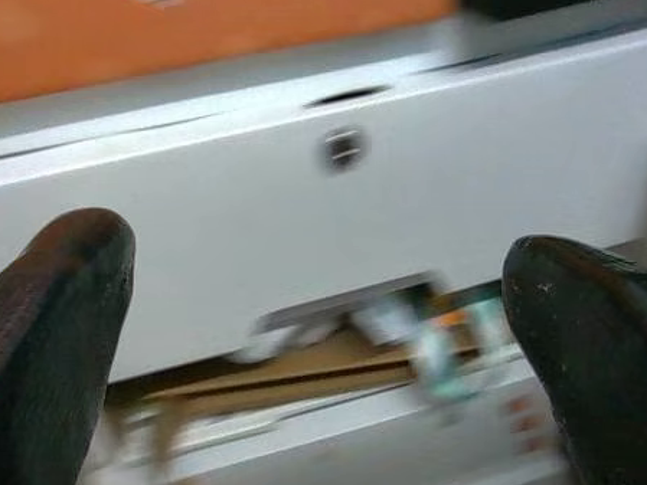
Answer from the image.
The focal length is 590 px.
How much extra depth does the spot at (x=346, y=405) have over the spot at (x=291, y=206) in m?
0.138
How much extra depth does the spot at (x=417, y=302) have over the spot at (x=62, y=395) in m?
0.327
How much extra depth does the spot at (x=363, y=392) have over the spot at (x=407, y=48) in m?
0.149
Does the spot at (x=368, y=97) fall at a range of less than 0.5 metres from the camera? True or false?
true
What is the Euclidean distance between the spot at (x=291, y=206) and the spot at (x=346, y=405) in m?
0.200
